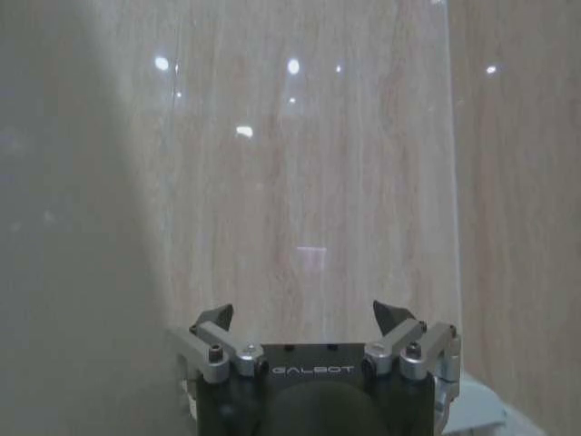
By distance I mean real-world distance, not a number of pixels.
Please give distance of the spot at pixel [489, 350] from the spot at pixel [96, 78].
around 0.802 metres
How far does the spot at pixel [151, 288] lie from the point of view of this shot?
around 0.552 metres
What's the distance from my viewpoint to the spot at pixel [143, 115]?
around 0.564 metres
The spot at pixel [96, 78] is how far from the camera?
around 0.561 metres
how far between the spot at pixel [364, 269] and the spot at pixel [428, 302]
around 0.125 metres
